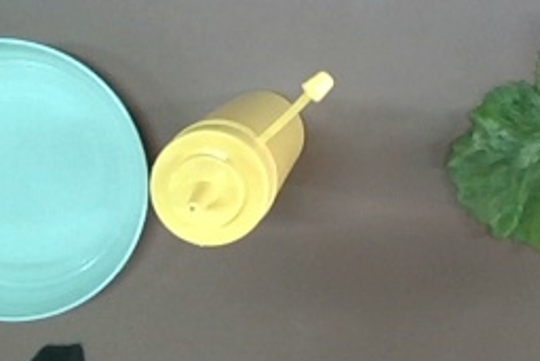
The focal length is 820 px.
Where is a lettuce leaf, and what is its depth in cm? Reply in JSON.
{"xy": [536, 163], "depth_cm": 56.9}
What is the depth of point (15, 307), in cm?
57.1
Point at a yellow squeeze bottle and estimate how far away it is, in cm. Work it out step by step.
Pixel: (218, 180)
Opposite edges: (211, 114), (281, 184)
Span in pixels = √((281 - 211)² + (184 - 114)²) = 99 px
Physical span ≈ 5.2 cm
Depth = focal length × physical span / span in pixels = 820 × 5.2 / 99 = 43.1 cm
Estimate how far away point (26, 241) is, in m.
0.583
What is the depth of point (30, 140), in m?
0.574
